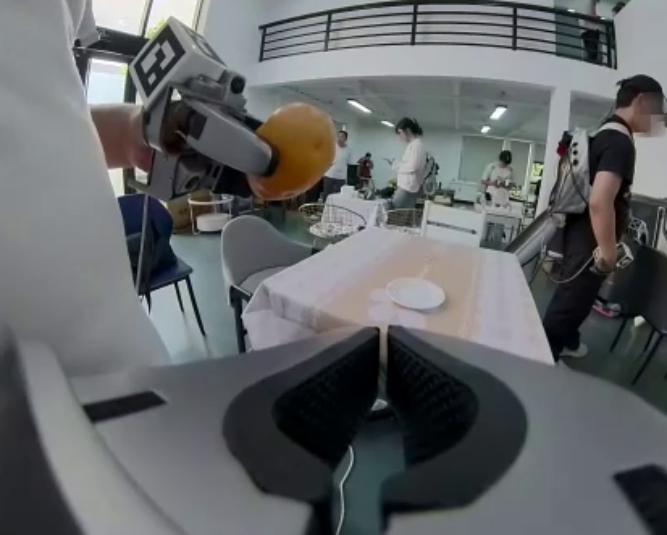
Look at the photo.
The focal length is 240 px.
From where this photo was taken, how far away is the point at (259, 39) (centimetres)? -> 364.1 centimetres
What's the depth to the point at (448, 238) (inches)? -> 51.1 inches
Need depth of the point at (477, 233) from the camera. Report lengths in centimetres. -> 117.4 centimetres
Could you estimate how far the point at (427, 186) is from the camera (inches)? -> 90.6 inches
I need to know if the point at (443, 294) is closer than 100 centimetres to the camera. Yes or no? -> yes
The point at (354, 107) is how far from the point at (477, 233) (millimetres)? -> 5633 millimetres
